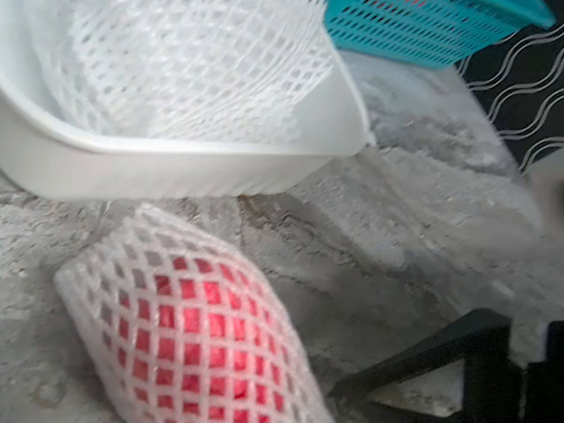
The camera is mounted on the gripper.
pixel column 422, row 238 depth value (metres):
0.44
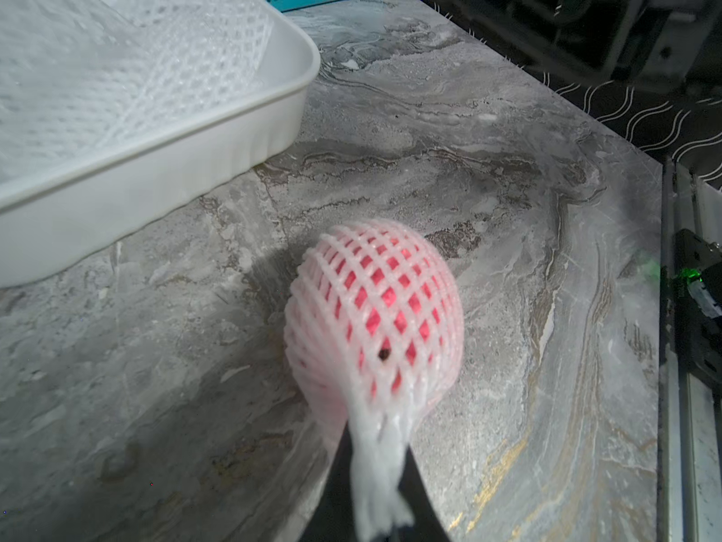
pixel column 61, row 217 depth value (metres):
0.13
